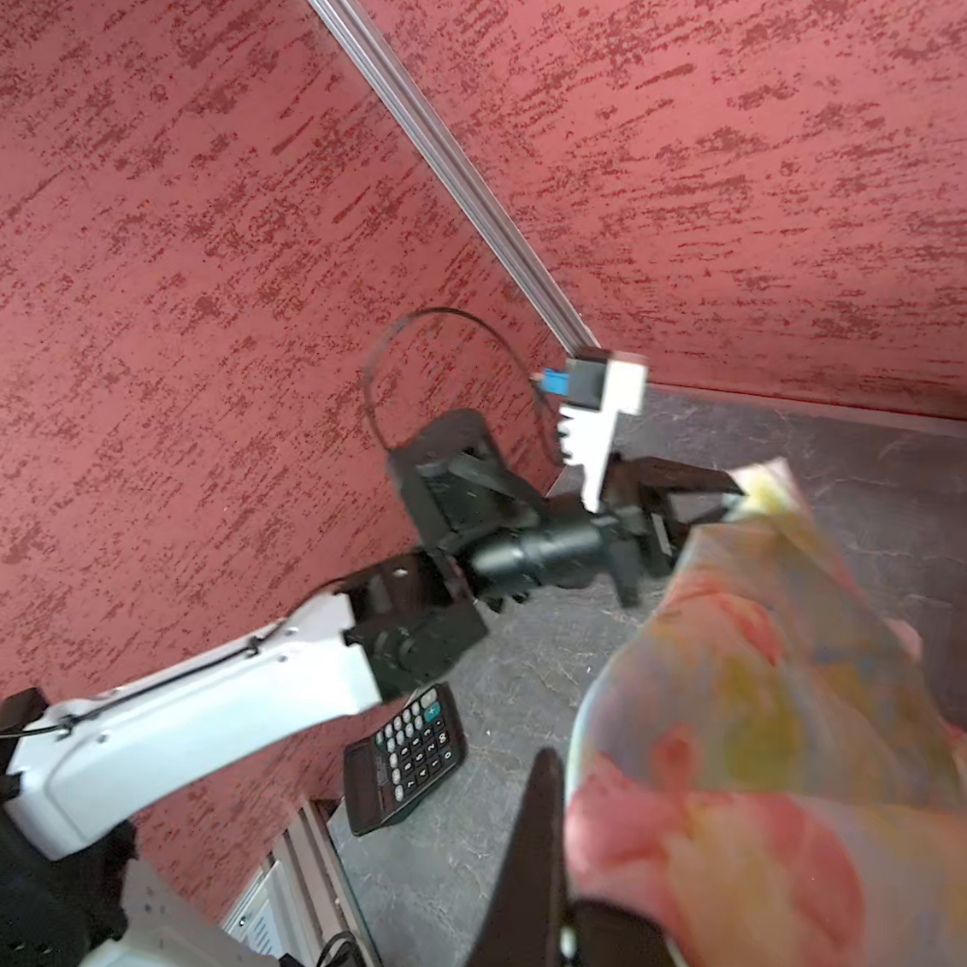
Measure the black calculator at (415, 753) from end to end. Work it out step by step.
Actual size ≈ 16.1 cm
Edges: (346, 804), (460, 720)
Size in pixels = √((460 - 346)² + (804 - 720)²) = 142 px
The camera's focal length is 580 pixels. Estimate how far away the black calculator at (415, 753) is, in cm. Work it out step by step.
Distance = focal length × actual size / size in pixels = 580 × 16.1 / 142 = 65.8 cm
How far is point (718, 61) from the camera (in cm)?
43.8
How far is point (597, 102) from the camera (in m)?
0.542
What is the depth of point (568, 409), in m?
0.352
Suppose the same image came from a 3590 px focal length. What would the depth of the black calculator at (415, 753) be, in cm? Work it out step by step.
Distance = focal length × actual size / size in pixels = 3590 × 16.1 / 142 = 407.0 cm
